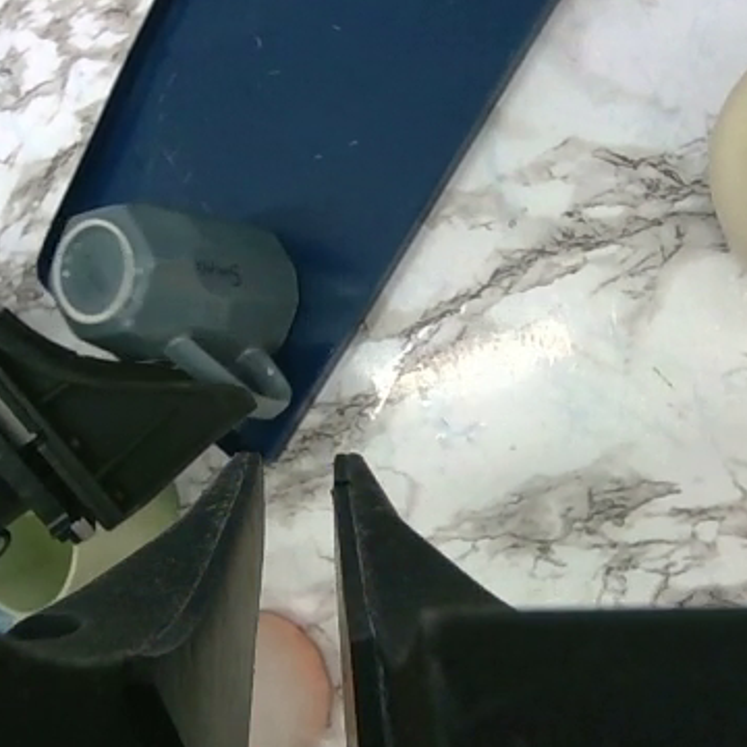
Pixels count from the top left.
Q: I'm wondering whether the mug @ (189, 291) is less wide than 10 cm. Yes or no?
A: Yes
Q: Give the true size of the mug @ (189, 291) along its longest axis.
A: 12.5 cm
